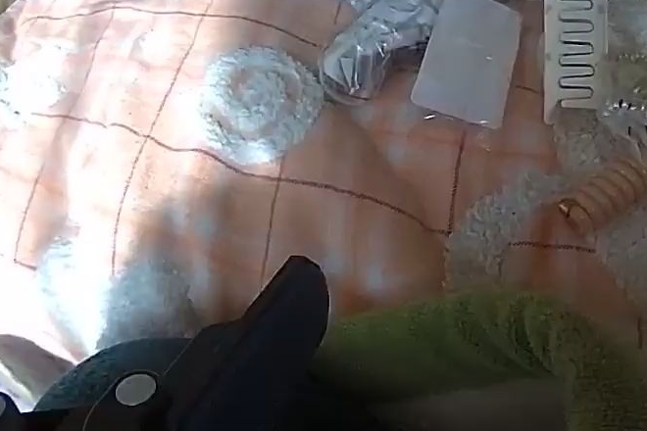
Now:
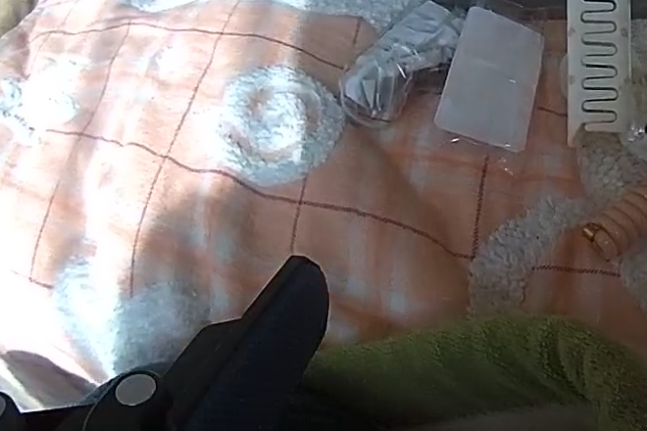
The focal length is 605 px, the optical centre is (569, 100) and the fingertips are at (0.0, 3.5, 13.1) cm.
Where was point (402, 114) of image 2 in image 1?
[380, 91]
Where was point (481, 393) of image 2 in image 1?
[456, 369]
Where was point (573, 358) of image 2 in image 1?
[540, 333]
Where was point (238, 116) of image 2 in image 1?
[219, 95]
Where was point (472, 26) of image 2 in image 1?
[451, 5]
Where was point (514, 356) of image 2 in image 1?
[483, 331]
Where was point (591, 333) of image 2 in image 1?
[562, 309]
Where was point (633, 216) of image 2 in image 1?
[609, 192]
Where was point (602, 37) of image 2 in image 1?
[579, 15]
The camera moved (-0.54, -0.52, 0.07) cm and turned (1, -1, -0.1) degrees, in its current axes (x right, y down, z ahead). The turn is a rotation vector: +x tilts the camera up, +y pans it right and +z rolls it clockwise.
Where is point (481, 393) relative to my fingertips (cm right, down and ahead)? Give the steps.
Match in image 1: (456, 369)
Lens distortion: too large to triangulate
Depth by eye ~ 17.7 cm
Right of the camera ~ -2.8 cm
Down from the camera ~ 9.4 cm
From the fingertips = (right, down, depth) - fingertips = (-2.8, 9.4, 17.7) - (0.0, 3.5, 13.1) = (-2.8, 5.9, 4.6) cm
Between the fingers? no
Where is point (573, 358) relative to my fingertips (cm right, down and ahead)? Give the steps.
Match in image 1: (540, 333)
Lens distortion: too large to triangulate
Depth by eye ~ 15.7 cm
Right of the camera ~ 0.1 cm
Down from the camera ~ 7.2 cm
From the fingertips = (right, down, depth) - fingertips = (0.1, 7.2, 15.7) - (0.0, 3.5, 13.1) = (0.1, 3.7, 2.6) cm
Between the fingers? no
